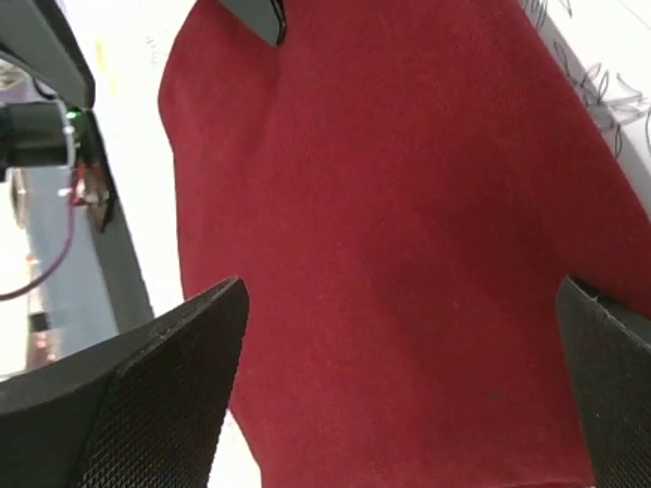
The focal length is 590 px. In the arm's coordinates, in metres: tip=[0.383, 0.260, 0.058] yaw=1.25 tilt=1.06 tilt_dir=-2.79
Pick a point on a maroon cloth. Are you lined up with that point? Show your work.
Maroon cloth: pixel (397, 170)
Spot straight below the gripper: (489, 271)
Gap right in the image ~ -0.038 m
Gap up in the image ~ 0.028 m
Image right, in the arm's axes = (cos(yaw), sin(yaw)) = (cos(1.25), sin(1.25)) = (0.315, 0.949)
Image up, in the arm's axes = (-sin(yaw), cos(yaw)) = (-0.949, 0.315)
Move = gap right * image right + gap up * image up = -0.038 * (0.315, 0.949) + 0.028 * (-0.949, 0.315) = (-0.039, -0.027) m
New position = tip + move = (0.383, 0.260) + (-0.039, -0.027) = (0.344, 0.233) m
Distance to move = sqrt((-0.039)**2 + (-0.027)**2) = 0.047 m
Lined up (within 0.02 m)? 0.047 >= 0.02, so no
